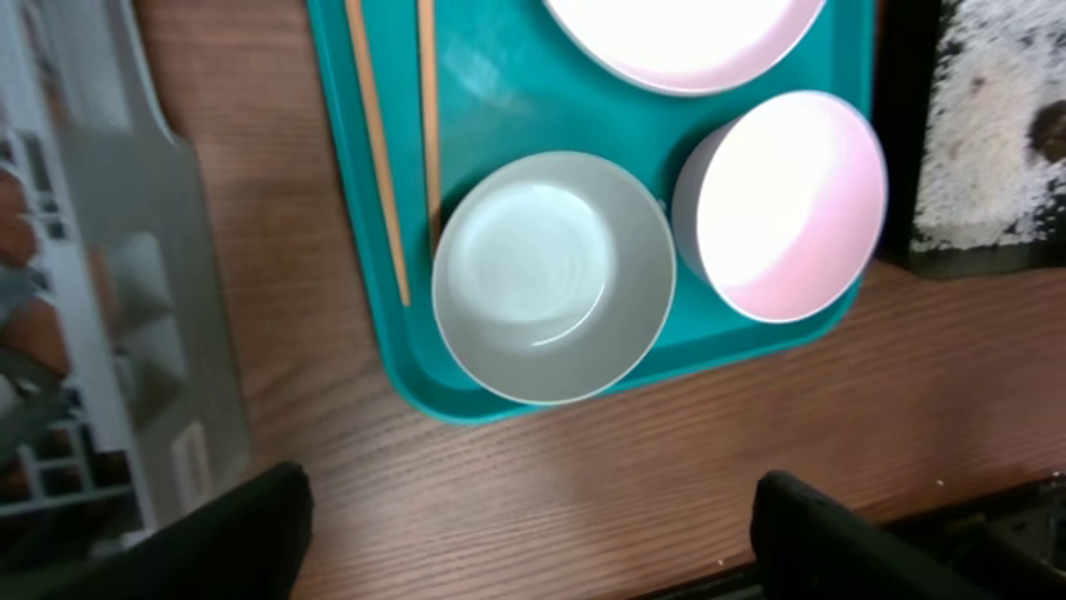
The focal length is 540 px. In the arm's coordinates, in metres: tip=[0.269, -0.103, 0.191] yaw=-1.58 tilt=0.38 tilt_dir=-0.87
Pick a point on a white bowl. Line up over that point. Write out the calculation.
White bowl: at (690, 47)
Going straight down, the gripper lands at: (422, 287)
Offset right in the image: about 0.146 m
Offset up in the image: about 0.126 m
Image right, in the arm's axes = (cos(yaw), sin(yaw)) = (cos(-1.58), sin(-1.58)) = (-0.009, -1.000)
Image up, in the arm's axes = (-sin(yaw), cos(yaw)) = (1.000, -0.009)
Move = offset right * image right + offset up * image up = 0.146 * (-0.009, -1.000) + 0.126 * (1.000, -0.009) = (0.125, -0.147) m
Target = tip + move = (0.269, -0.103) + (0.125, -0.147) = (0.394, -0.250) m
Length of the move = sqrt(0.125^2 + (-0.147)^2) = 0.193 m
Lined up already (within 0.02 m)? 0.193 >= 0.02, so no
